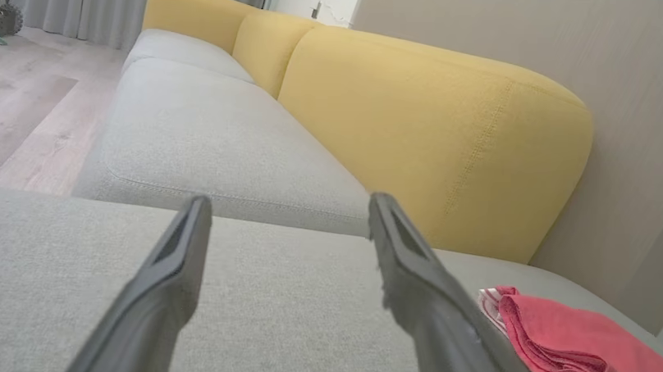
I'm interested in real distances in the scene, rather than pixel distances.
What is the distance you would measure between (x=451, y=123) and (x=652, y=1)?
47.2 centimetres

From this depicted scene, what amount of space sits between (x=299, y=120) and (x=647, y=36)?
95.6 centimetres

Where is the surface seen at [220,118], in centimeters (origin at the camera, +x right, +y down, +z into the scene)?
(-25.9, -15.8, 91.1)

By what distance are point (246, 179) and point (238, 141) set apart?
14.2 cm

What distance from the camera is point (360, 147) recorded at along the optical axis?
1.04m

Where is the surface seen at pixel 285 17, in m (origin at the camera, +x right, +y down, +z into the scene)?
(-0.224, -0.833, 1.939)

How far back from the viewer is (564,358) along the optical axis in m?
0.39

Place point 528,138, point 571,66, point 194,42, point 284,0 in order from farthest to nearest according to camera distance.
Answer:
point 284,0
point 194,42
point 571,66
point 528,138

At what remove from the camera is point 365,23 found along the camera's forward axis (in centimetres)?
182.6

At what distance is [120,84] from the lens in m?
1.11

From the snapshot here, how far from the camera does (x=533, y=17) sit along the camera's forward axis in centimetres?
105.5

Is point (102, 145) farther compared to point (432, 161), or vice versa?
point (432, 161)

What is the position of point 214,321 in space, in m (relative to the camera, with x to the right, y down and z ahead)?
(-0.092, 0.107, 0.310)

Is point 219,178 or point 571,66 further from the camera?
point 571,66

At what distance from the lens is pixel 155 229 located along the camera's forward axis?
401 millimetres

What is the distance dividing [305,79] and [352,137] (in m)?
0.47

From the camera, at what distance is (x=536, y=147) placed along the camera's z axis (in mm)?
774

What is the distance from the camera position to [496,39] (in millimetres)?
1151

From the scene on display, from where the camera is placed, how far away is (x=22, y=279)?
27.6 cm

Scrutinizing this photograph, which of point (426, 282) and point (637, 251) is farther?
point (637, 251)

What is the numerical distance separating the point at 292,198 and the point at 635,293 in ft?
2.23

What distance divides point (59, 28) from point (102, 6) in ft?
1.27

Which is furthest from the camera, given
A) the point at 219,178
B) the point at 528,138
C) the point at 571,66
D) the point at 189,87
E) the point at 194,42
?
the point at 194,42
